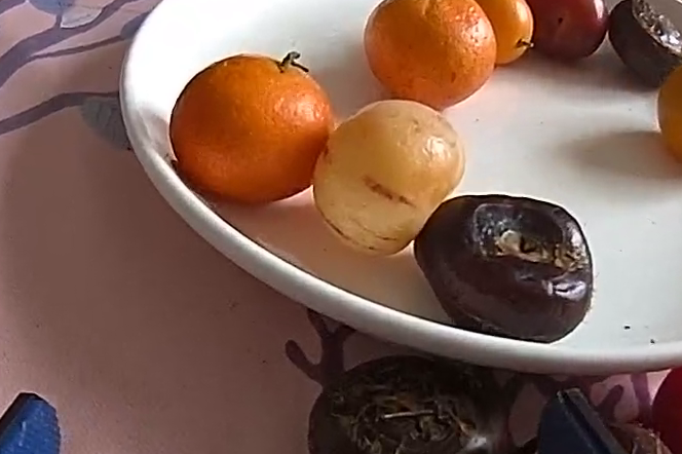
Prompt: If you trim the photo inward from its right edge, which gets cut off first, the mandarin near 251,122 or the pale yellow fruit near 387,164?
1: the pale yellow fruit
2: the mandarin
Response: 1: the pale yellow fruit

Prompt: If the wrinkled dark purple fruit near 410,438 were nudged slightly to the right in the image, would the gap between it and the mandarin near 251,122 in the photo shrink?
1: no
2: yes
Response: 1: no

